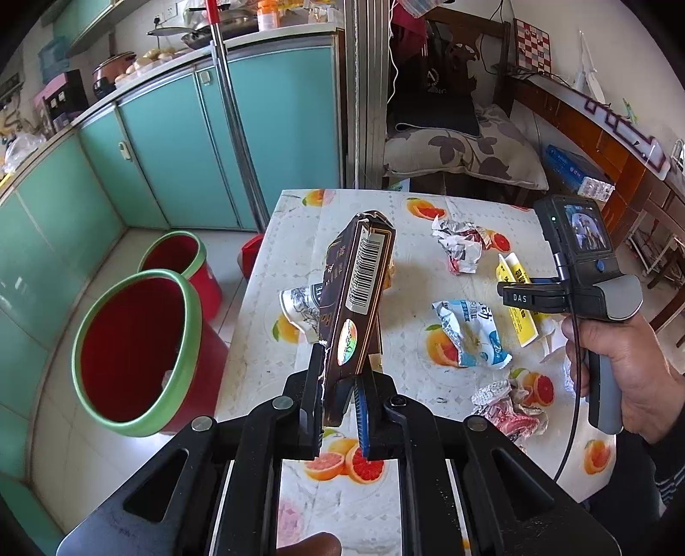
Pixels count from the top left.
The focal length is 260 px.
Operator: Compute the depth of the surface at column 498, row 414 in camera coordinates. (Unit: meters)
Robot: 0.198
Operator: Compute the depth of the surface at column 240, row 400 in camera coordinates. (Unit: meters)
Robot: 0.250
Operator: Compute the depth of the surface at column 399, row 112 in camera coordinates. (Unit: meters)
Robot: 0.685
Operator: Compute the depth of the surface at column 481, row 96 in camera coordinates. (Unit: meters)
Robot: 0.788
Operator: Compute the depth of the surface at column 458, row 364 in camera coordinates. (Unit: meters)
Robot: 0.265
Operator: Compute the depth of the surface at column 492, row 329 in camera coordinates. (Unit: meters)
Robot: 0.277
